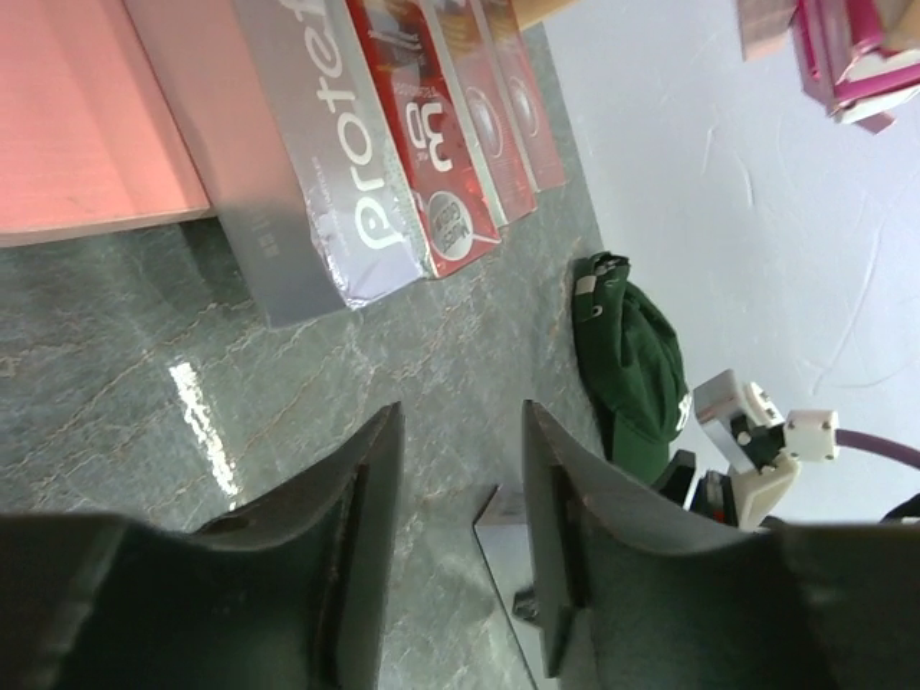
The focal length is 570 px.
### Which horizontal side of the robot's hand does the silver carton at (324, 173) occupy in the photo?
Left.

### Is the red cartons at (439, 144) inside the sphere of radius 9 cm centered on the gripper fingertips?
No.

